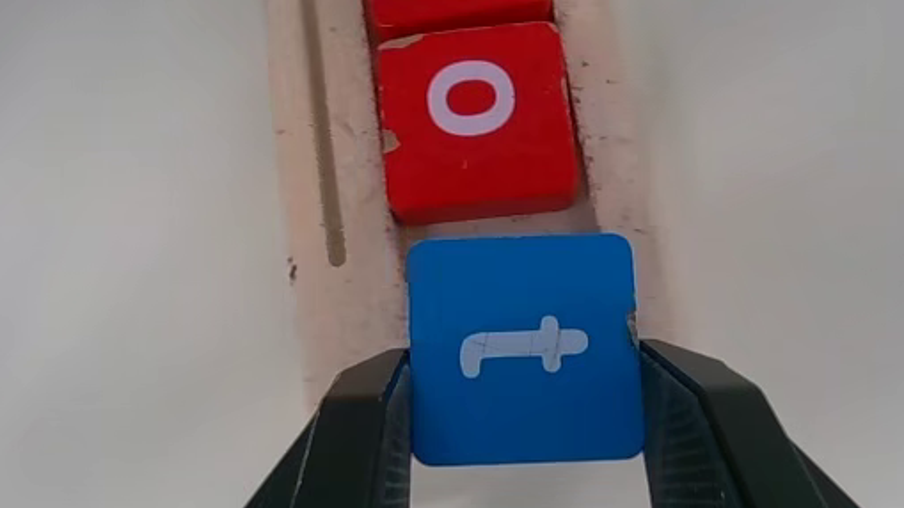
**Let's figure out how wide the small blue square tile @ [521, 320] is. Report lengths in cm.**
3.0 cm

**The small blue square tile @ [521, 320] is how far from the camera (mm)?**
96 mm

